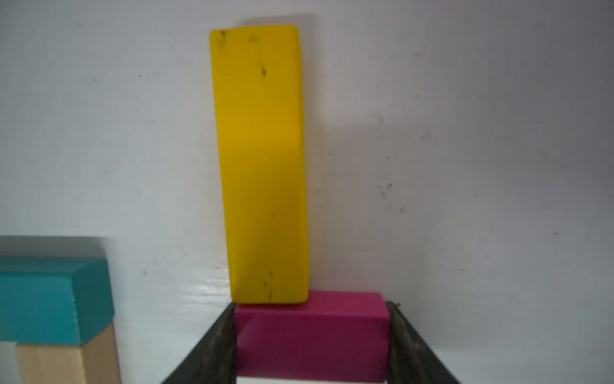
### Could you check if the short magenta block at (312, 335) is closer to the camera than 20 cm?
yep

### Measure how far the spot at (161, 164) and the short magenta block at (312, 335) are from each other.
around 8.5 cm

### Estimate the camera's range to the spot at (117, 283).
around 9.7 cm

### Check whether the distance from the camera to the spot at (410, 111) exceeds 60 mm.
yep

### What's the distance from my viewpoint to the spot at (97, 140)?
around 8.6 cm

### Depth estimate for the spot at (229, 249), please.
around 7.8 cm

